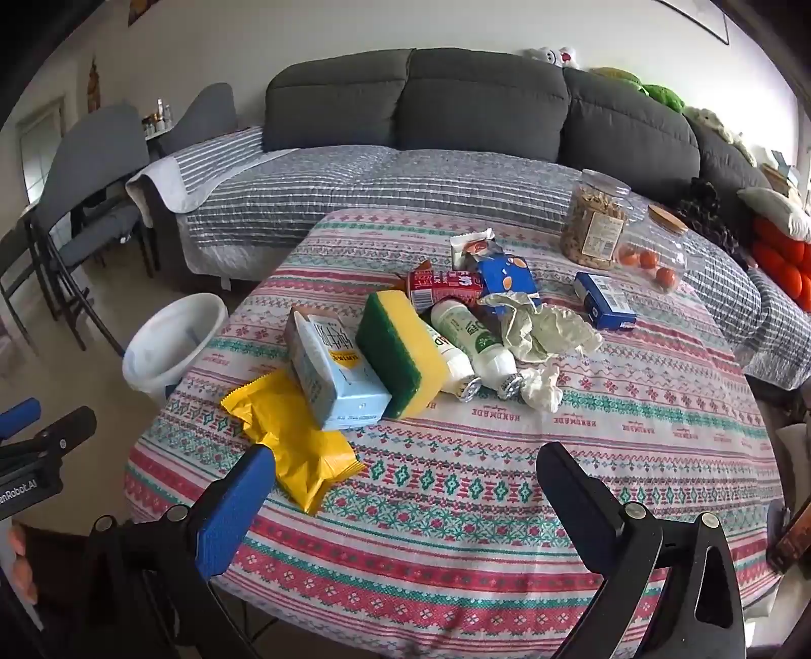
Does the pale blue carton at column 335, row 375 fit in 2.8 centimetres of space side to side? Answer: No.
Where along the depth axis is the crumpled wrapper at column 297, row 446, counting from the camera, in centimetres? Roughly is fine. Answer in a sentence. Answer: The camera is separated from the crumpled wrapper at column 297, row 446 by 21 centimetres.
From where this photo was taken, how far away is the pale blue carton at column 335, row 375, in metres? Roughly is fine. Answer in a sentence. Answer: Measured from the camera, the pale blue carton at column 335, row 375 is 0.21 metres away.
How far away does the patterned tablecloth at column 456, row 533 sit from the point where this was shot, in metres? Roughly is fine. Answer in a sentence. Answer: The patterned tablecloth at column 456, row 533 is at a depth of 0.18 metres.
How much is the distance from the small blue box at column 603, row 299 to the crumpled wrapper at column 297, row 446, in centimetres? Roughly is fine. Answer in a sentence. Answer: Going straight from the small blue box at column 603, row 299 to the crumpled wrapper at column 297, row 446 covers 36 centimetres.
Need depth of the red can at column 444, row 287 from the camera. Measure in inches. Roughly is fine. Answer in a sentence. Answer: Seen from the camera, the red can at column 444, row 287 lies at a depth of 12 inches.
